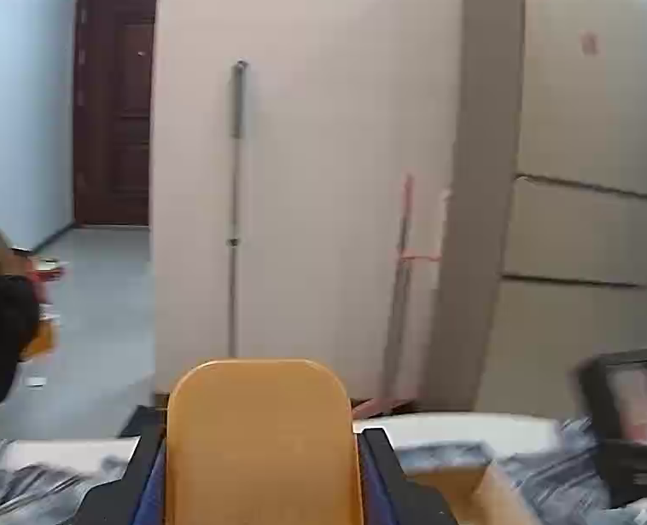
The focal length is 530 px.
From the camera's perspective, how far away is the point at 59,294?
2.750 meters

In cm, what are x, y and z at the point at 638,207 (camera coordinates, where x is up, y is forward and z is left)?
(16.2, 122.8, -85.1)

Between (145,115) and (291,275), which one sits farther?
(145,115)

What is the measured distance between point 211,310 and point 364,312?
0.507 meters

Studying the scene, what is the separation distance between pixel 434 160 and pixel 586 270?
2.006ft

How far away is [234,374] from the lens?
110 millimetres

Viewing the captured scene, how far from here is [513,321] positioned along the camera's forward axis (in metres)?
1.285

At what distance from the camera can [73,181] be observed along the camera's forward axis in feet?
13.205

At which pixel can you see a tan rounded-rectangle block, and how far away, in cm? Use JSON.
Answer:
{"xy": [263, 493], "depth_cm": 9.8}

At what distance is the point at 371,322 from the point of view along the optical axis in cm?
176.1

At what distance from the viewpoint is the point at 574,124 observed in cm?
115.1

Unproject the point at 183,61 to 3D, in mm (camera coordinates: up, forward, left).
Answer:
(622, 1483, 410)

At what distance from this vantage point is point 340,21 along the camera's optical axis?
150.1 centimetres

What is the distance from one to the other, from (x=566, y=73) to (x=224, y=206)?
1064 mm

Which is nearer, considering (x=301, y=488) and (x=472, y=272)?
(x=301, y=488)

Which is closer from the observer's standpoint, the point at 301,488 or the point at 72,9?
the point at 301,488

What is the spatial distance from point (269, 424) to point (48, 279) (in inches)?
125.26

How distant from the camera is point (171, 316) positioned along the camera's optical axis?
5.536 ft
